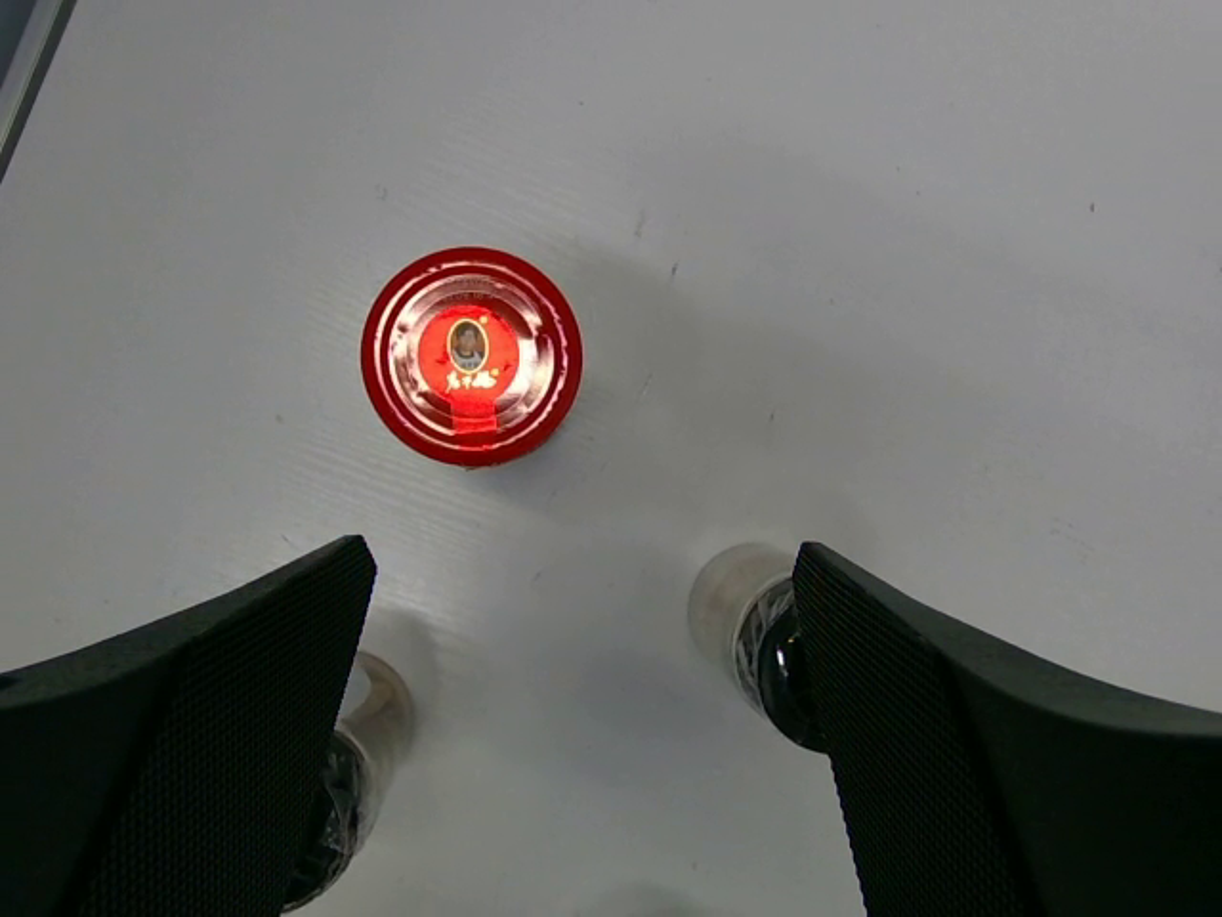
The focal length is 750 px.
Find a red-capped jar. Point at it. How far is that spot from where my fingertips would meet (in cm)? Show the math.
Where the fingertips would meet: at (578, 552), depth: about 14.9 cm
Red-capped jar: at (472, 339), depth: about 22.2 cm
Forward = object depth - fingertip depth = 22.2 - 14.9 = 7.3 cm
Right of the fingertips: about -3.4 cm
Down from the fingertips: about -5.5 cm
Straight-line distance = sqrt(forward^2 + right^2 + down^2) = sqrt(7.3^2 + (-3.4)^2 + (-5.5)^2) = 9.8 cm
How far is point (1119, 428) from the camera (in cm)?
38.5
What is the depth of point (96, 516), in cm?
33.6
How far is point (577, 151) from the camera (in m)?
0.357
